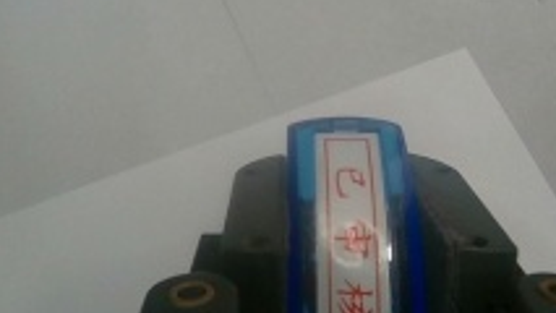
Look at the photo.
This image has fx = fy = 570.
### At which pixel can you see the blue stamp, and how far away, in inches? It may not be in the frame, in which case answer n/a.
(353, 277), 2.8 in

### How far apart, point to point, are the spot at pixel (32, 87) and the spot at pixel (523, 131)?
5.4 in

